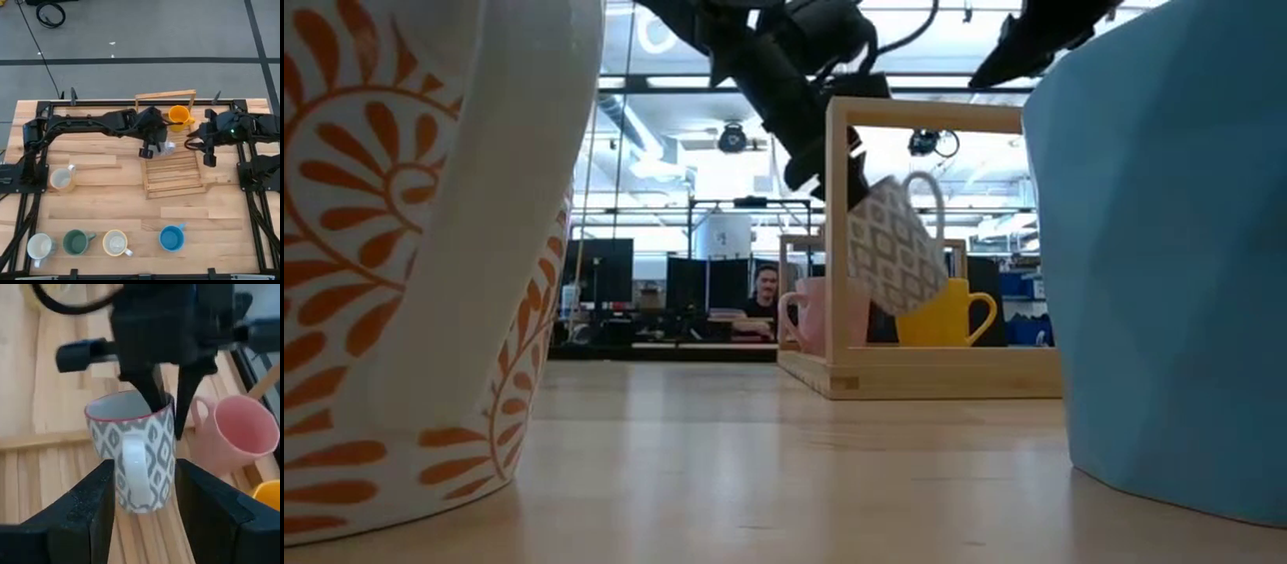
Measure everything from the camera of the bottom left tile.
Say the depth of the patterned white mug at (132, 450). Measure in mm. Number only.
205
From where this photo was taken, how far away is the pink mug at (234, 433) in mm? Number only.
391
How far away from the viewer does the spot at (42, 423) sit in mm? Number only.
387
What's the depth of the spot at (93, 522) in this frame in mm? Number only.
61
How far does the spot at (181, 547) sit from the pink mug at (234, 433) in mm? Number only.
174
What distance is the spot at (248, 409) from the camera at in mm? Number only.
369
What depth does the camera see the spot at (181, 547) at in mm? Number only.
343
